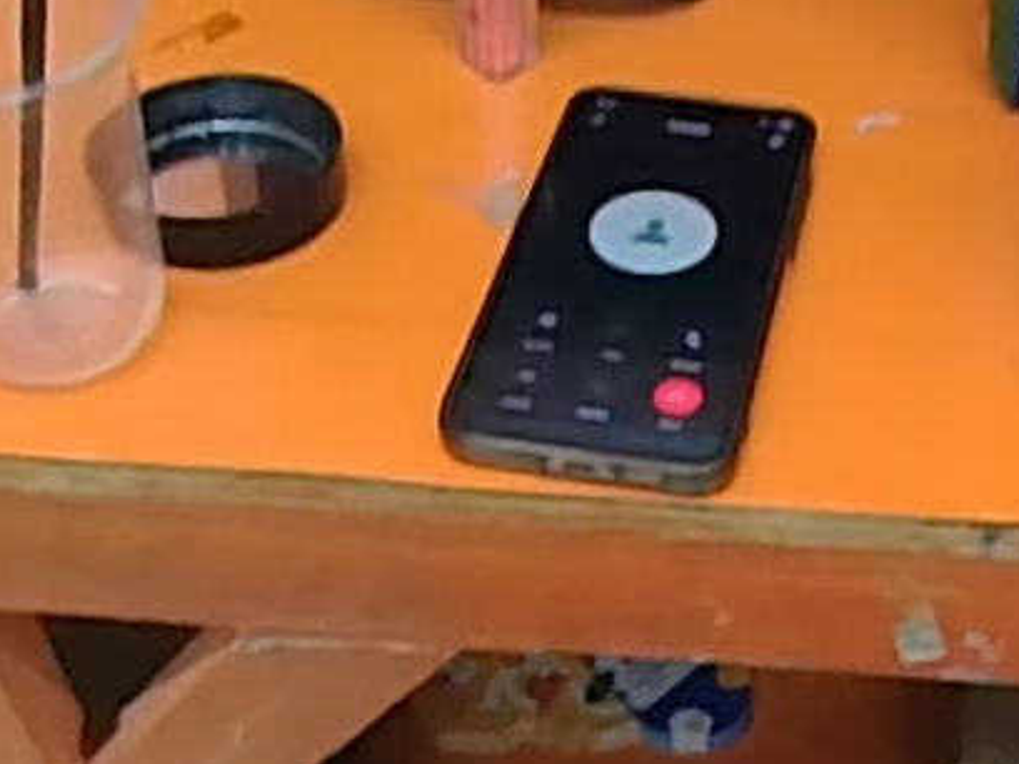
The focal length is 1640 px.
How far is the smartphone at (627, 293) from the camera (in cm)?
47.3
